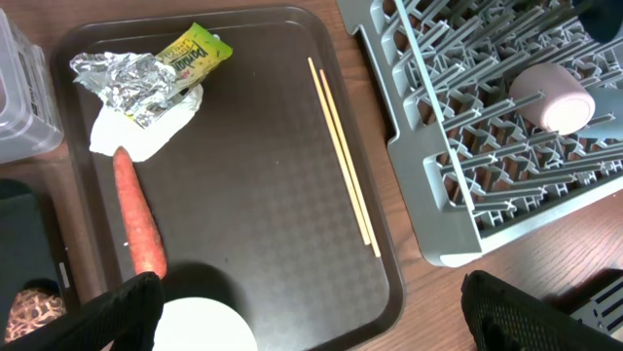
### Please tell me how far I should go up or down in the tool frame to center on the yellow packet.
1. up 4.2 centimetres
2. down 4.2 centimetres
1.

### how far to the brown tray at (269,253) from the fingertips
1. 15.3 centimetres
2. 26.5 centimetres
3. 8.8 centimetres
2.

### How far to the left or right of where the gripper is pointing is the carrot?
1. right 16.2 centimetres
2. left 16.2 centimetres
2.

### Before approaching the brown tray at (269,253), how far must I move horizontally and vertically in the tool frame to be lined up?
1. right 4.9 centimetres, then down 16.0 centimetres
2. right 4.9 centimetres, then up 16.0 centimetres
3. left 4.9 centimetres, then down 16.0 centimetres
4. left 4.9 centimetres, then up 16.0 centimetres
3.

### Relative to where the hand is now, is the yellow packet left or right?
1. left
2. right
1.

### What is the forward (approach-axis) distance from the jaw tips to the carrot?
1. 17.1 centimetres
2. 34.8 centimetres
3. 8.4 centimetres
1.

